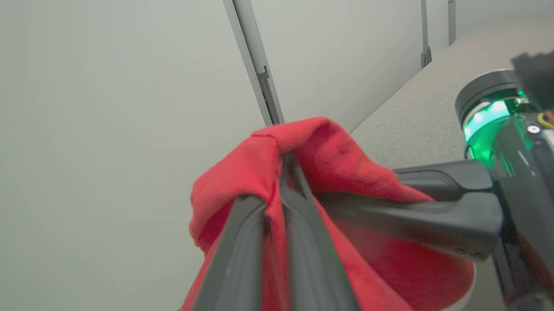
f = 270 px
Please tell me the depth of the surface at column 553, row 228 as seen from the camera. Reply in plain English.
I'd say 8.3 cm.
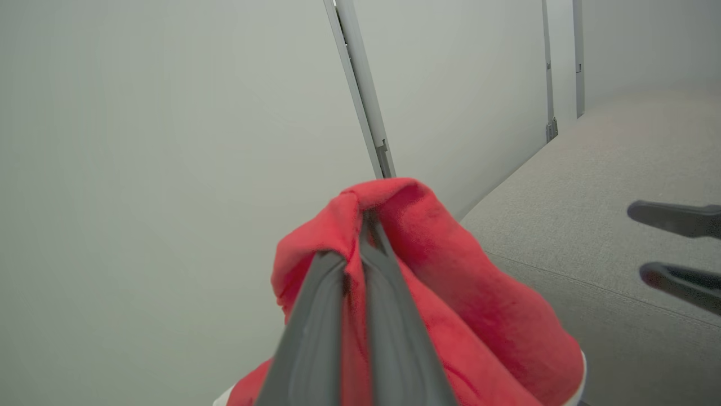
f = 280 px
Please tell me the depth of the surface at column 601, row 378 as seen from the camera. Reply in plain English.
I'd say 36.4 cm.
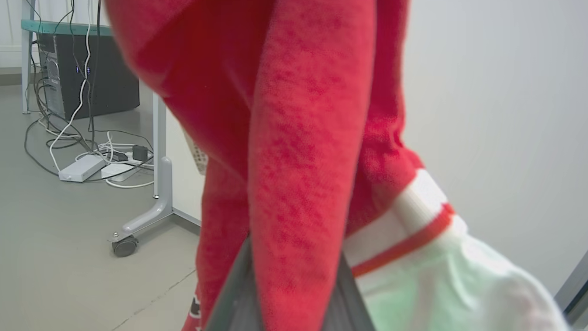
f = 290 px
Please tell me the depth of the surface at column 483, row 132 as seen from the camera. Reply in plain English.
I'd say 48.3 cm.
